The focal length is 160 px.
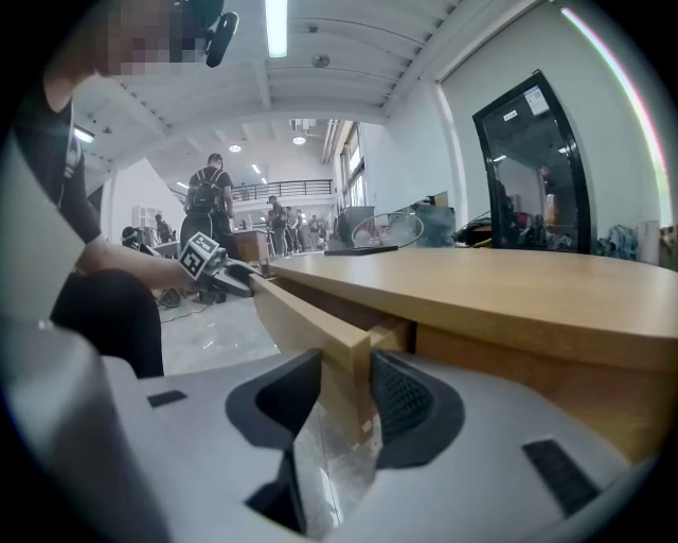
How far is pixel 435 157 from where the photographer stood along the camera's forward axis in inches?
58.16

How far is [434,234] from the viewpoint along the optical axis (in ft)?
4.455

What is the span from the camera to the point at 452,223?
139.7 cm

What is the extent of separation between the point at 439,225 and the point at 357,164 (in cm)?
445.5

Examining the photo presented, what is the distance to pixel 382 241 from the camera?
183.5cm

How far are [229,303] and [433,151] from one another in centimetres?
287.8

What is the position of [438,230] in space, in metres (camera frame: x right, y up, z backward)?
(0.874, 0.369, -1.361)

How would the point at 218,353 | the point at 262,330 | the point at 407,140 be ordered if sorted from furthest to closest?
the point at 407,140 → the point at 262,330 → the point at 218,353

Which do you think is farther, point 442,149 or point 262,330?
point 442,149

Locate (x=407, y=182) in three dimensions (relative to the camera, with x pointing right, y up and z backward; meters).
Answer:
(0.921, 1.293, -2.116)

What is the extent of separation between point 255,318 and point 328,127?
6.667m

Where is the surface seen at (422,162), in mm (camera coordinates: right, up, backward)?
(995, 1389, -1724)

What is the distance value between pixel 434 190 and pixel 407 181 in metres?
0.629

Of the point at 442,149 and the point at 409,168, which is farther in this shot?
the point at 409,168

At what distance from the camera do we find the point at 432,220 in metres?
1.333

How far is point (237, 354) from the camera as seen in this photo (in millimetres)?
668

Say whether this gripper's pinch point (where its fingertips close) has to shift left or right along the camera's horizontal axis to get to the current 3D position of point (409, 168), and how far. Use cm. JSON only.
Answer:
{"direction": "right", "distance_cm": 93.6}

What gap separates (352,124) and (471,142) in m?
5.179

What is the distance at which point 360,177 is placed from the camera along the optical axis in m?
4.656

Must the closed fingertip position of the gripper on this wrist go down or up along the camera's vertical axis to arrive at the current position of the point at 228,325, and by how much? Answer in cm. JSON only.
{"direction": "down", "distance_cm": 35.6}

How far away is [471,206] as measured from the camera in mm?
1339

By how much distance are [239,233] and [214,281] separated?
1.795 metres

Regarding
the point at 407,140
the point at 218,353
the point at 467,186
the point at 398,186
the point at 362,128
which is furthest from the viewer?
the point at 362,128

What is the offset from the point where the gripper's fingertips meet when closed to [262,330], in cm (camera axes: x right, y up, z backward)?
(-52.8, -33.7, -81.1)

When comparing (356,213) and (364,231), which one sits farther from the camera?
(356,213)

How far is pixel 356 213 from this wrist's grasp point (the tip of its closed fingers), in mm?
2789

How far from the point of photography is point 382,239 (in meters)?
1.829
